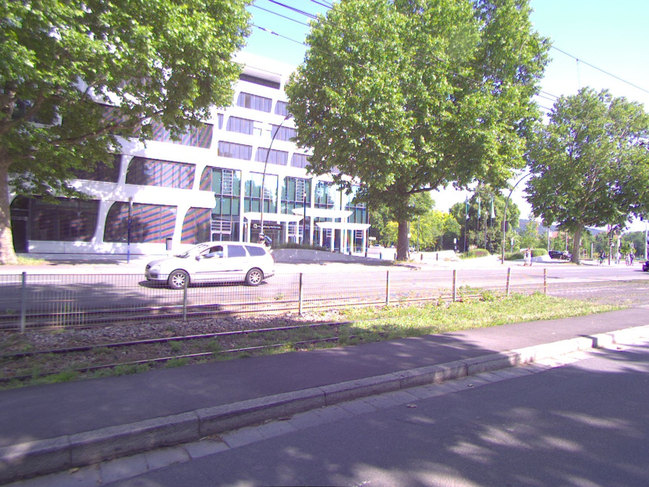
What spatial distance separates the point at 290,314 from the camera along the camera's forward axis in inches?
325

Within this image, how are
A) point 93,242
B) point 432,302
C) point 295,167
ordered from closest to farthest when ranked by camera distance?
point 432,302, point 93,242, point 295,167

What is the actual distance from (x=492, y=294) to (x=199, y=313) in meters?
8.42

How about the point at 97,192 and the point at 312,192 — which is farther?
the point at 312,192

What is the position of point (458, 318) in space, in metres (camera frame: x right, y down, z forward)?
(2.69, 1.46, 8.22)

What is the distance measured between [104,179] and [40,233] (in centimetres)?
570

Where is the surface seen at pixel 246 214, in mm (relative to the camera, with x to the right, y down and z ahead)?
(-10302, -3716, 52185)

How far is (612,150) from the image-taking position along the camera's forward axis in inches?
1709

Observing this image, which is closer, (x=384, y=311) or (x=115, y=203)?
(x=384, y=311)

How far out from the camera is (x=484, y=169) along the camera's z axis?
25.3 meters

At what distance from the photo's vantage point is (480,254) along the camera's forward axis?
142 ft

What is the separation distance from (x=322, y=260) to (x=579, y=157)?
31641mm

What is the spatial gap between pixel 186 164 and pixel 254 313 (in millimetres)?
28123

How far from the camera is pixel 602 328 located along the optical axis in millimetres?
7495

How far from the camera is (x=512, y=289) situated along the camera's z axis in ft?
47.5

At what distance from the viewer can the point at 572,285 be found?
16.5 metres

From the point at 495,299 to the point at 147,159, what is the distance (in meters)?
28.8

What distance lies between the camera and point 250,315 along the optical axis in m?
8.05

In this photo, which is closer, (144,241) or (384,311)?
(384,311)

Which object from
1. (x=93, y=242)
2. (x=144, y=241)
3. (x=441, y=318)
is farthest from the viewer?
(x=144, y=241)

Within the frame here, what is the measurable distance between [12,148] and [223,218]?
35620mm

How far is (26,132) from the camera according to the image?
1612 centimetres

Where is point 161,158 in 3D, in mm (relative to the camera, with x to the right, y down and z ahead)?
(-13391, -6706, 32090)
